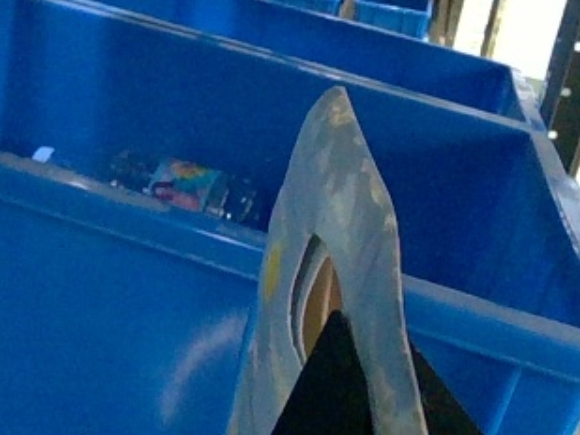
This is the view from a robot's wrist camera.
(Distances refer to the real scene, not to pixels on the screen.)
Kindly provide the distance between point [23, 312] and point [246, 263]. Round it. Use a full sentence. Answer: A straight line from point [23, 312] to point [246, 263] would be 11 cm long.
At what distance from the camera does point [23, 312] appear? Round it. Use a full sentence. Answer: The distance between the lens and point [23, 312] is 33 cm.
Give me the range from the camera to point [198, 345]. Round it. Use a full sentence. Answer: Point [198, 345] has a depth from the camera of 31 cm.
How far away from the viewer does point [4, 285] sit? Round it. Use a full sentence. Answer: Looking through the camera, point [4, 285] is about 32 cm away.
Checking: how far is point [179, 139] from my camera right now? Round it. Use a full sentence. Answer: Looking through the camera, point [179, 139] is about 66 cm away.
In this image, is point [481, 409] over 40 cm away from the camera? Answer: No.
